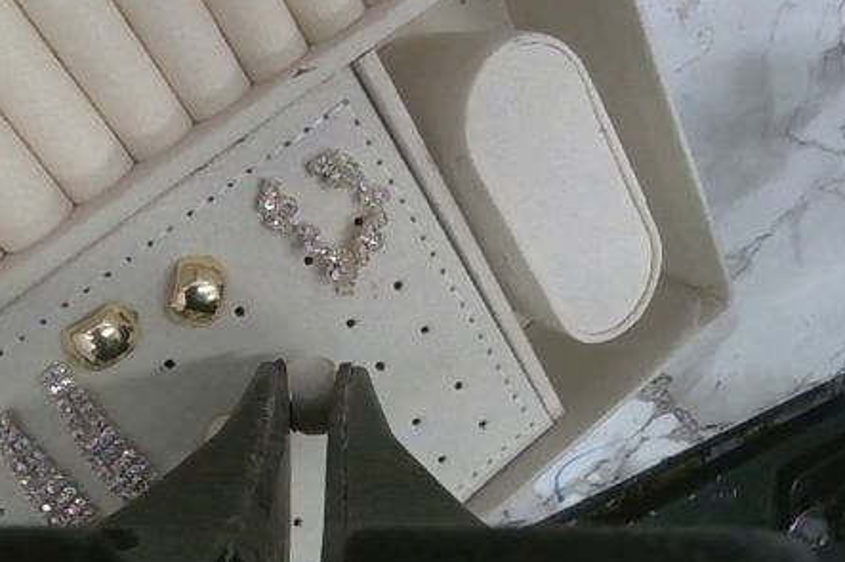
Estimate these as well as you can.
depth from camera for the perforated earring panel at (437, 336)
(in cm) Digits only.
=> 17.1
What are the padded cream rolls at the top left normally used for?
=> Holding rings
What's the oval cushion at (561, 183)'s width, in cm? Digits only.
=> 3.5
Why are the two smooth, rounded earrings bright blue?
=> The two smooth, rounded earrings are actually gold, not blue.
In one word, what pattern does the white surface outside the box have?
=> Marbled
